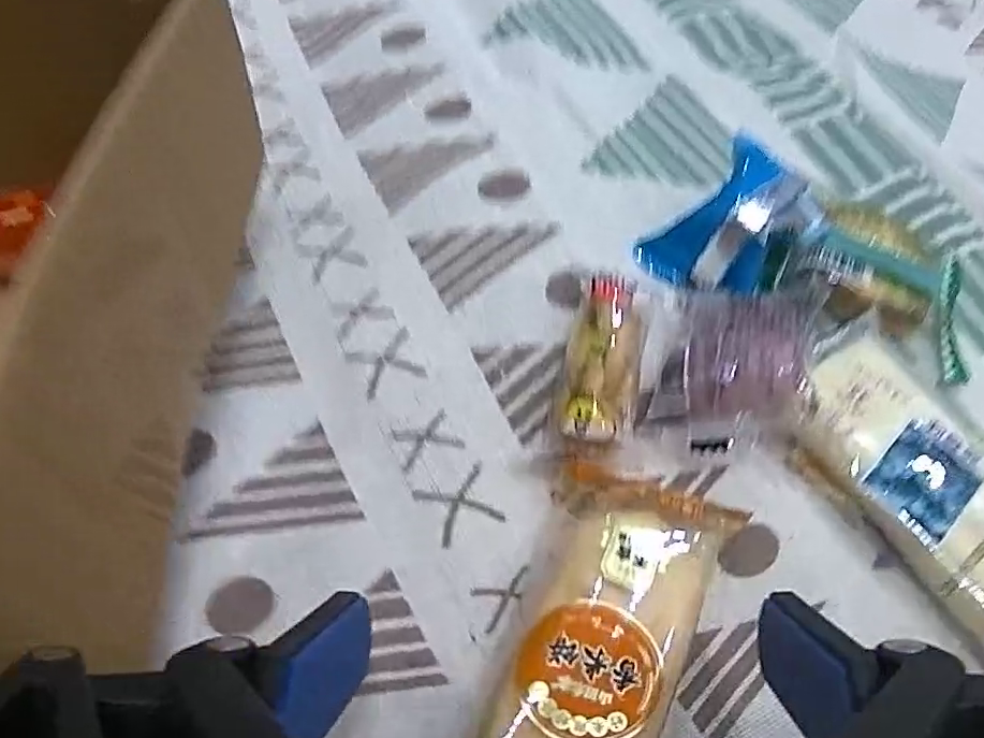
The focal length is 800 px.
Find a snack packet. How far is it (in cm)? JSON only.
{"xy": [572, 723], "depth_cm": 15.3}
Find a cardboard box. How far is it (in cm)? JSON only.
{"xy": [24, 102], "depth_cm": 18.5}
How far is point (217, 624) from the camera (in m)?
0.173
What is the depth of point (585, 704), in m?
0.155
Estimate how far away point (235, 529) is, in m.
0.186
